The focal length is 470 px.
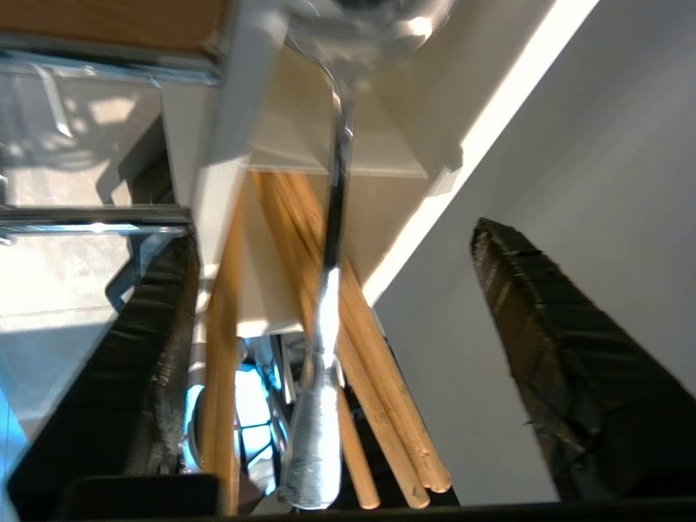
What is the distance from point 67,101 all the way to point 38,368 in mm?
814

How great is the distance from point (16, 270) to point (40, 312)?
0.15 meters

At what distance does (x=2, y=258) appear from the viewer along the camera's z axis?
2.661ft

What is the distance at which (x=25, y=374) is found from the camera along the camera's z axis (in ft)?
3.63

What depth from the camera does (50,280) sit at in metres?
0.90

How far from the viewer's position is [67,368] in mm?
1144

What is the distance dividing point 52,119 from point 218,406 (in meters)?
0.63

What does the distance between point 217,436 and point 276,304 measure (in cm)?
5.6

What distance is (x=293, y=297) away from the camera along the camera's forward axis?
0.18 m

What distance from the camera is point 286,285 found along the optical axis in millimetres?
183

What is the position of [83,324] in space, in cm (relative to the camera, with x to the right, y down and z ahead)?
(-62.0, 14.9, 104.4)

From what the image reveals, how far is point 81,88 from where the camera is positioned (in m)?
0.59

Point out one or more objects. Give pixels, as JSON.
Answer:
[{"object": "spoon", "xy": [331, 247]}]

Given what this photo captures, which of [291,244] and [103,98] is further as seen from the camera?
[103,98]

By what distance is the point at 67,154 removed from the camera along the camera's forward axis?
0.65 m

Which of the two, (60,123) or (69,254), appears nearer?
(60,123)

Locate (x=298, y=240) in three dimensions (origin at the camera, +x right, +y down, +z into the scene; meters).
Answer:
(-0.020, -0.008, 0.183)
